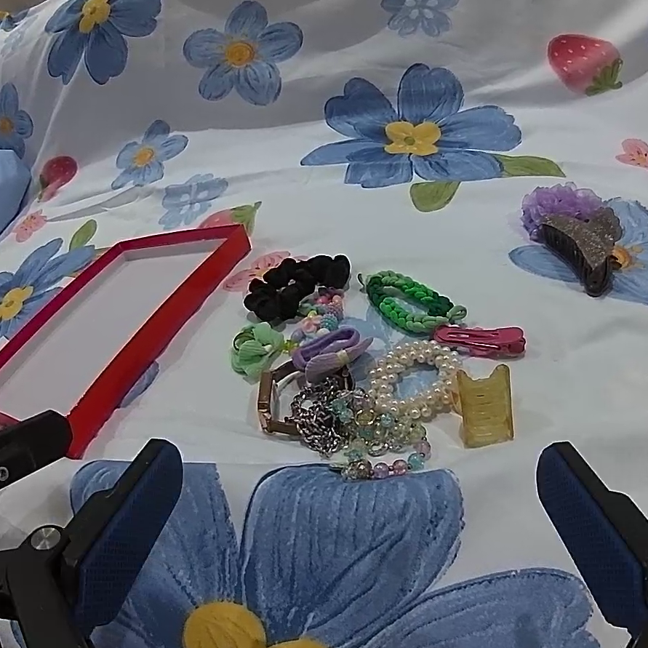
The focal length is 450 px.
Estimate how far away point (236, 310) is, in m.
0.371
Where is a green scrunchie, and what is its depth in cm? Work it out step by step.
Pixel: (256, 344)
Edges: (234, 370), (272, 328)
Apparent span = sqrt((272 - 234)^2 + (370 - 328)^2) = 57 px
True span ≈ 4.1 cm
Depth = focal length * true span / apparent span = 450 * 4.1 / 57 = 32.4 cm
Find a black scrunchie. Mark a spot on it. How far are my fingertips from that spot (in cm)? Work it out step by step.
Where the fingertips would meet: pixel (359, 440), depth ≈ 12.9 cm
Black scrunchie: pixel (272, 298), depth ≈ 34.5 cm
Forward = object depth - fingertip depth = 34.5 - 12.9 = 21.6 cm
Right of the fingertips ≈ -6.6 cm
Down from the fingertips ≈ -5.1 cm
Distance = sqrt(forward^2 + right^2 + down^2) = sqrt(21.6^2 + (-6.6)^2 + (-5.1)^2) = 23.2 cm
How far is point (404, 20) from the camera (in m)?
0.545
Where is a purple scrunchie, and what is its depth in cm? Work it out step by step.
Pixel: (320, 357)
Edges: (299, 370), (359, 334)
Apparent span = sqrt((359 - 299)^2 + (370 - 334)^2) = 70 px
True span ≈ 4.6 cm
Depth = focal length * true span / apparent span = 450 * 4.6 / 70 = 29.6 cm
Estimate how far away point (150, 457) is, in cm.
9.8
